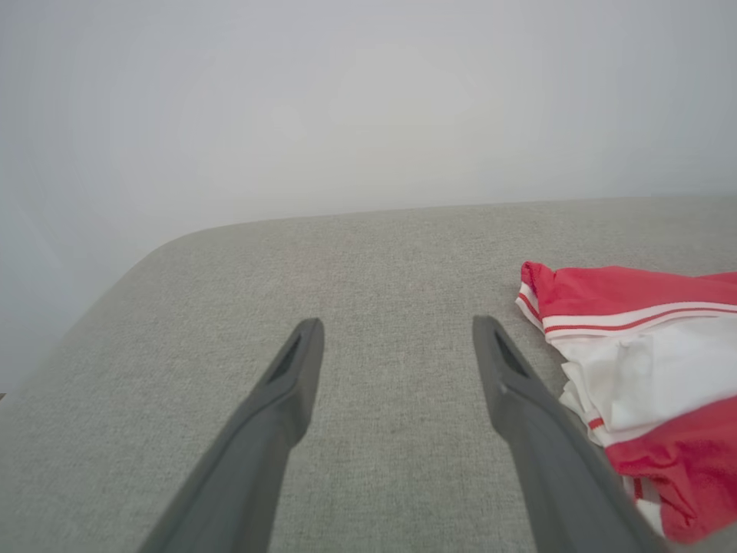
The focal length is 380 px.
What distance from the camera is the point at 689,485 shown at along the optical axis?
138mm

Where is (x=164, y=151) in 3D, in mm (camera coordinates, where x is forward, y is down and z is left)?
(595, -194, 314)

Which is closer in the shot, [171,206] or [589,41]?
[589,41]

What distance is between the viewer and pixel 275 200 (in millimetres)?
632

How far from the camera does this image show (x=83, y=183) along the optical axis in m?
0.627

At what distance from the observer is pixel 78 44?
502mm

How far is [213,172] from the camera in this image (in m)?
0.610

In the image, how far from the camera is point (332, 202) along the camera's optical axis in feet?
2.056

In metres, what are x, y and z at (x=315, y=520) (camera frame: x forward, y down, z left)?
(0.183, 0.116, 0.025)

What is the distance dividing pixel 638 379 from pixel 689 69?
57.3 centimetres

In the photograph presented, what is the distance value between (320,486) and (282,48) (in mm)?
524

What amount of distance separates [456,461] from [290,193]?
0.522 meters

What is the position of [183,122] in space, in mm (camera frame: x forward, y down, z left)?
(567, -230, 273)

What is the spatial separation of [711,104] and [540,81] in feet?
0.895

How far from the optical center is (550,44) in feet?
1.542

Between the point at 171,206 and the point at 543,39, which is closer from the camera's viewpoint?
the point at 543,39

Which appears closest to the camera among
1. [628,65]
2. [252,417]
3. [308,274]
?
[252,417]

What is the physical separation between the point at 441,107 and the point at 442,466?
49.0 centimetres

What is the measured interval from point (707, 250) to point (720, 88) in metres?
0.409

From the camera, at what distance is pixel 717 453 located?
0.459 feet

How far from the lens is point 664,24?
442mm

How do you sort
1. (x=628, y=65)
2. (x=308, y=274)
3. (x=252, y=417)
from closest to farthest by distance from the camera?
1. (x=252, y=417)
2. (x=308, y=274)
3. (x=628, y=65)

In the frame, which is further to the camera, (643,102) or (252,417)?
(643,102)
